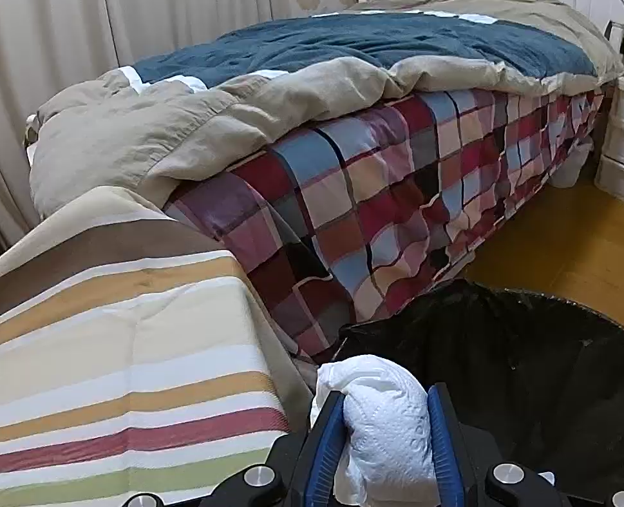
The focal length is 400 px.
- distance from camera to the spot at (509,382) (cm): 29
- camera depth of the striped tablecloth at (77,359) (cm): 20
- the black-lined trash bin at (541,359) distance to camera (cm): 27
- farthest of the plaid sheet at (412,178) and the crumpled white paper towel at (386,440): plaid sheet
- nearer item, the spot at (590,153) vs the spot at (539,250): spot at (539,250)
- nearer item, the spot at (366,417) vs the spot at (116,491): spot at (366,417)
